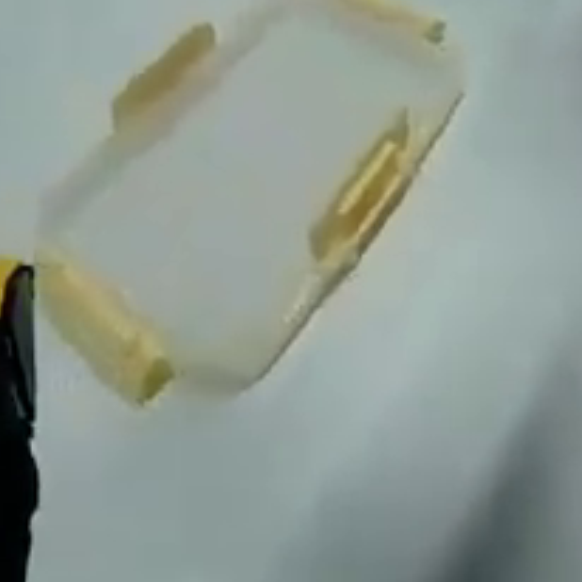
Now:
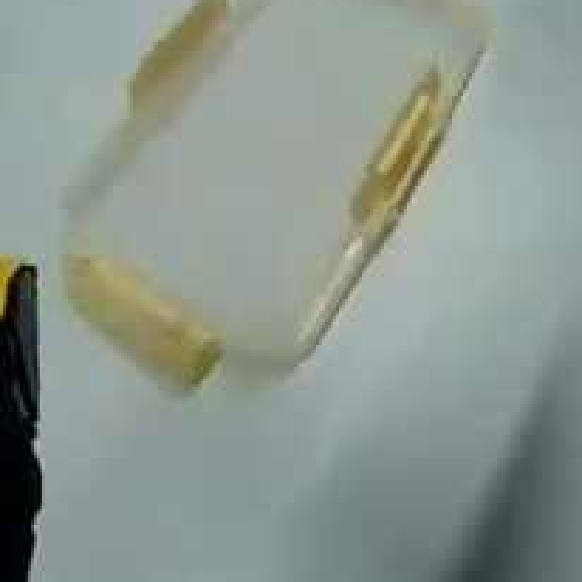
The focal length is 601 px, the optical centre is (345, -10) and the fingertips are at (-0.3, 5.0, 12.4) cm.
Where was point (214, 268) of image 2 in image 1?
[179, 289]
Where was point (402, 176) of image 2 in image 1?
[363, 219]
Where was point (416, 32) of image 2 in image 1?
[396, 79]
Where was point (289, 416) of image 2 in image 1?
[247, 433]
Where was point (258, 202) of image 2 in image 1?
[226, 230]
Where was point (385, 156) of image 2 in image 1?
[346, 199]
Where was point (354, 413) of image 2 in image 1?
[315, 433]
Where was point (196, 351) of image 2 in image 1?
[146, 368]
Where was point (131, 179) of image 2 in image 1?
[112, 192]
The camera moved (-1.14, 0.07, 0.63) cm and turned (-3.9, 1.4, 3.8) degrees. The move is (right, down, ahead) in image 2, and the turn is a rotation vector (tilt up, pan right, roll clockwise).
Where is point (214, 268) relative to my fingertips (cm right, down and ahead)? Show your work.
Same point in image 1: (179, 289)
Lens distortion: too large to triangulate
Depth by eye ≈ 18.7 cm
Right of the camera ≈ -4.5 cm
Down from the camera ≈ 9.5 cm
From the fingertips = (right, down, depth) − fingertips = (-4.5, 9.5, 18.7) − (-0.3, 5.0, 12.4) = (-4.2, 4.5, 6.3) cm
Between the fingers? no
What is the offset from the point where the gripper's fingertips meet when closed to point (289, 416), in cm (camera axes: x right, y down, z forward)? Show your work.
Same point in image 1: (247, 433)
Lens distortion: too large to triangulate
Depth by eye ≈ 14.9 cm
Right of the camera ≈ -1.7 cm
Down from the camera ≈ 13.0 cm
From the fingertips = (right, down, depth) − fingertips = (-1.7, 13.0, 14.9) − (-0.3, 5.0, 12.4) = (-1.4, 8.0, 2.5) cm
Between the fingers? no
